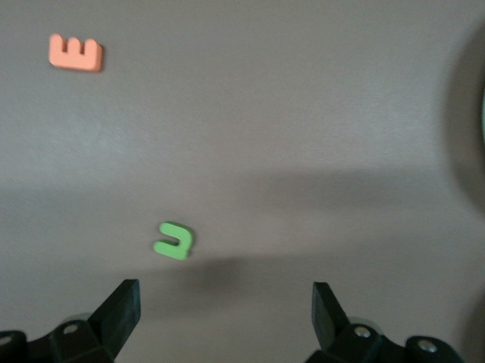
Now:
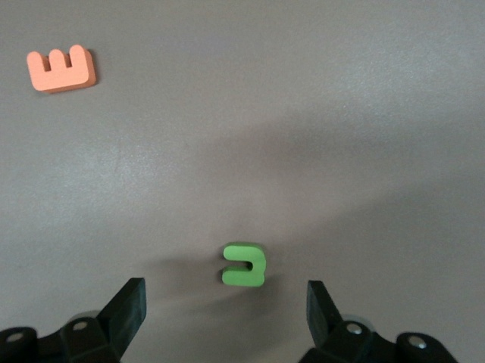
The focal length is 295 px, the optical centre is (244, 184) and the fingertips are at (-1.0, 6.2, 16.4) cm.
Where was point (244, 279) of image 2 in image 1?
[171, 251]
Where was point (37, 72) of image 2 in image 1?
[55, 50]
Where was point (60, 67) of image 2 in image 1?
[74, 52]
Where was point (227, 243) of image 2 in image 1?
[165, 220]
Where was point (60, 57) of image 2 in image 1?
[76, 44]
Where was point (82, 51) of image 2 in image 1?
[95, 45]
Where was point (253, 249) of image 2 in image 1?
[184, 231]
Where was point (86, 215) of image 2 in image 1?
[62, 170]
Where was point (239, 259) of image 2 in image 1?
[171, 235]
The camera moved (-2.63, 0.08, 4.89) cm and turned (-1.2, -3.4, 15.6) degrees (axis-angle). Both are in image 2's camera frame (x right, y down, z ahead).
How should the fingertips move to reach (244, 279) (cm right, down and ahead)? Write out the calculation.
In image 1: (171, 251)
Lens distortion: small
Corrected for the turn = (171, 251) rotated by (1.2, 3.4, -15.6) degrees = (209, 258)
Disparity in x = 209 − 244 = -35 px
Pixels from centre = 209 − 244 = -35 px
Depth = (focal length × move right − pixels from centre × move ahead) ÷ disparity = (295 × (-2.63) − (-35) × 4.89) ÷ (-35) = (-775.85 − (-171.15)) ÷ (-35) = -604.7 ÷ (-35) = 17.3 cm
Right of the camera = (x − centre x) × depth ÷ focal length = (244 − 244) × 17.3 ÷ 295 = 0.0 cm
Down from the camera = (y − centre y) × depth ÷ focal length = (279 − 184) × 17.3 ÷ 295 = 5.6 cm
From the fingertips = (right, down, depth) − fingertips = (0.0, 5.6, 17.3) − (-1.0, 6.2, 16.4) = (1.0, -0.6, 0.9) cm
Between the fingers? maybe
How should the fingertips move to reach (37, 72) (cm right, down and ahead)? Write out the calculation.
In image 1: (55, 50)
Lens distortion: small
Corrected for the turn = (55, 50) rotated by (1.2, 3.4, -15.6) degrees = (49, 100)
Disparity in y = 100 − 72 = 28 px
Pixels from centre = 100 − 184 = -84 px
Depth = (focal length × move down − pixels from centre × move ahead) ÷ disparity = (295 × 0.08 − (-84) × 4.89) ÷ 28 = (23.6 − (-410.76)) ÷ 28 = 434.36 ÷ 28 = 15.5 cm
Right of the camera ≈ -11.0 cm
Down from the camera ≈ -6.0 cm
From the fingertips = (right, down, depth) − fingertips = (-11.0, -6.0, 15.5) − (-1.0, 6.2, 16.4) = (-10.0, -12.2, -0.9) cm
Between the fingers? no
